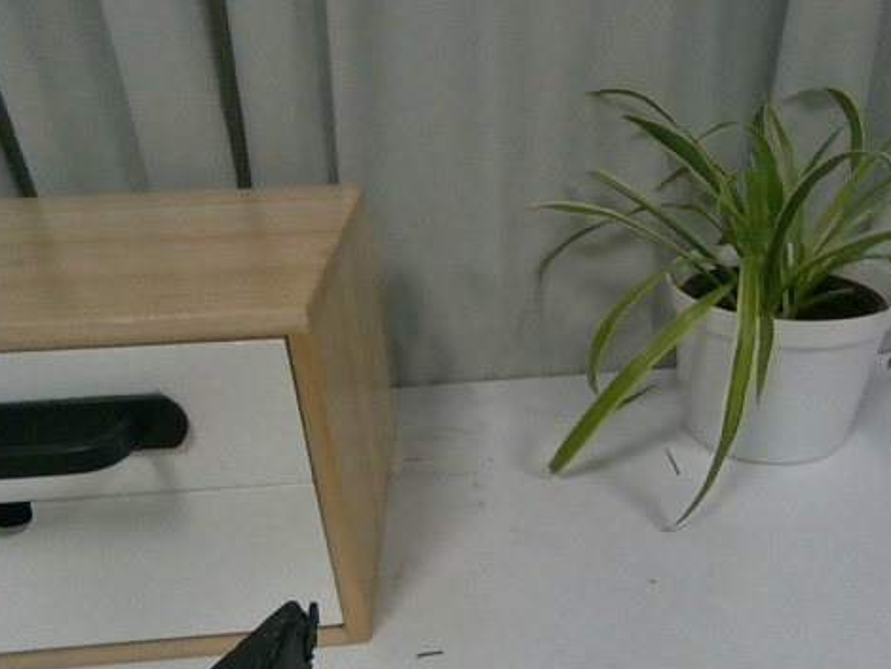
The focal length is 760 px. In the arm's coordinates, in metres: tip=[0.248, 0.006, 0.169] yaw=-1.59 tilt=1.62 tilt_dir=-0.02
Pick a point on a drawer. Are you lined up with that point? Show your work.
Drawer: pixel (242, 417)
Going straight down, the gripper lands: below the picture
Gap right in the picture ≈ -0.144 m
Gap up in the picture ≈ 0.242 m
Picture right, in the arm's axes = (cos(yaw), sin(yaw)) = (cos(-1.59), sin(-1.59)) = (-0.019, -1.000)
Picture up, in the arm's axes = (-sin(yaw), cos(yaw)) = (1.000, -0.019)
Move = gap right · picture right + gap up · picture up = -0.144 · (-0.019, -1.000) + 0.242 · (1.000, -0.019) = (0.245, 0.139) m
New position = tip + move = (0.248, 0.006) + (0.245, 0.139) = (0.493, 0.145) m
Length of the move = √(0.245² + 0.139²) = 0.282 m
Lined up (within 0.02 m)? 0.282 ≥ 0.02, so no
